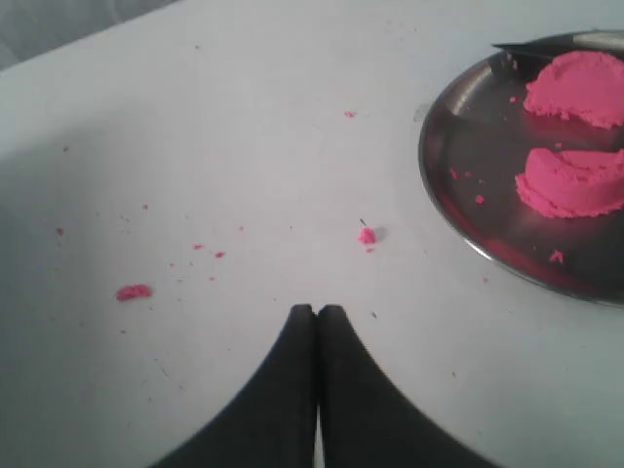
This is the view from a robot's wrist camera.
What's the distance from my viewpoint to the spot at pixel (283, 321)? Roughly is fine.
About 32 centimeters
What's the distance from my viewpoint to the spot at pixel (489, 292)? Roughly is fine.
About 30 centimeters
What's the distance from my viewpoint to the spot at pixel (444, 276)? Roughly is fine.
About 31 centimeters
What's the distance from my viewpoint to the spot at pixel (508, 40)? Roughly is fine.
About 46 centimeters
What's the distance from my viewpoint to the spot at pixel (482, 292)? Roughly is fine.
About 30 centimeters
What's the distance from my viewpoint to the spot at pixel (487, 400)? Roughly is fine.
About 26 centimeters
